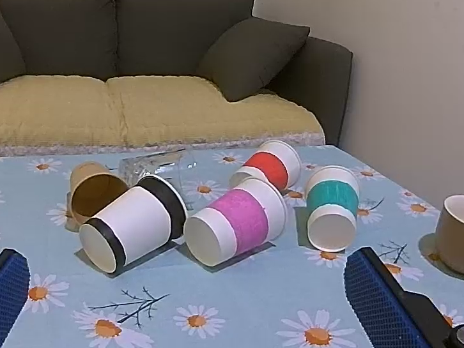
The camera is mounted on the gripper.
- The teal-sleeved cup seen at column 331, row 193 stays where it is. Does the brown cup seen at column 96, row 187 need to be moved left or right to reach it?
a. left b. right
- b
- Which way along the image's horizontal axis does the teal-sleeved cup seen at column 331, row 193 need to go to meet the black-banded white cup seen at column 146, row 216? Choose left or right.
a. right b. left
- b
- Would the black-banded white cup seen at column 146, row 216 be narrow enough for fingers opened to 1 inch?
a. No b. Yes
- a
